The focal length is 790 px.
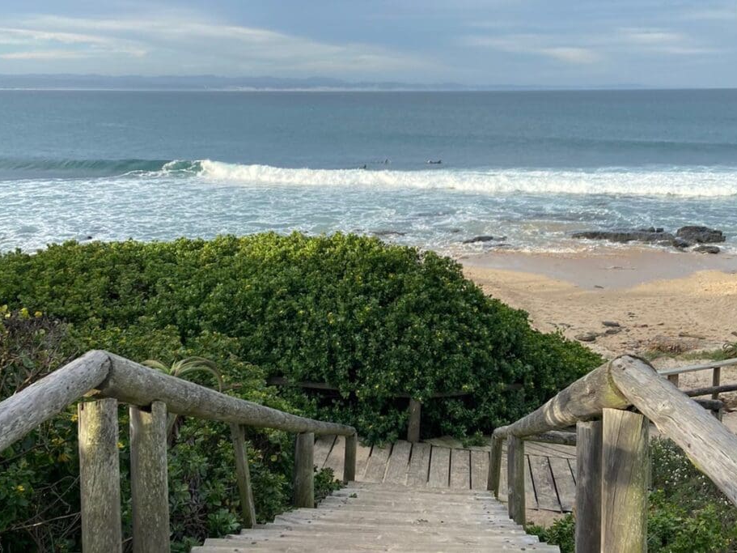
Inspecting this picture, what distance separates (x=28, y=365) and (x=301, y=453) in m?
2.26

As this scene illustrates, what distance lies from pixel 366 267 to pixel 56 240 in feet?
57.4

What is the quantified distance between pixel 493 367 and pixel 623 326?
891 cm

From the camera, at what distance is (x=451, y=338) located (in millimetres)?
8315

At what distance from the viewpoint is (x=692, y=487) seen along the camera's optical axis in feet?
22.6

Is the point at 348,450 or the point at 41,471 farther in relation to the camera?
the point at 348,450

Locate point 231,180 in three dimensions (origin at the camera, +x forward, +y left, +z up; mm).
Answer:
(40515, 6987, 4878)

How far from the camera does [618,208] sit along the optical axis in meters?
31.8

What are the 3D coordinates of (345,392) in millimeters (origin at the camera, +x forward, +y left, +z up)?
(8216, 243, -1197)

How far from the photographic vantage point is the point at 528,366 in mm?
8904

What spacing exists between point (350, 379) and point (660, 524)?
420 centimetres

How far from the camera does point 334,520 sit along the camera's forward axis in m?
4.20

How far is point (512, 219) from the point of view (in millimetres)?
29252

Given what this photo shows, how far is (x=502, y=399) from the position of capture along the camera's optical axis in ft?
28.5

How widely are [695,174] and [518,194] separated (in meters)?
12.8

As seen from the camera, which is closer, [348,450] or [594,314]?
[348,450]

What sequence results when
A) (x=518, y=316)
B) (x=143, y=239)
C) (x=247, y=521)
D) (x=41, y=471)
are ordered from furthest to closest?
(x=143, y=239) > (x=518, y=316) > (x=247, y=521) > (x=41, y=471)

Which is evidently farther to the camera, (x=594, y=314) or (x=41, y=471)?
(x=594, y=314)

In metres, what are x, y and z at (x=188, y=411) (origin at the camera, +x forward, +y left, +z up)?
(2.59, 0.59, -0.44)

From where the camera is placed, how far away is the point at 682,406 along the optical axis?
1847mm

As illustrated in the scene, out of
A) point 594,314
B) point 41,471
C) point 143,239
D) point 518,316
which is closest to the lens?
point 41,471

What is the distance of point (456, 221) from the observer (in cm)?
2862

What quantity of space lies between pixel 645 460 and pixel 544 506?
17.6 feet
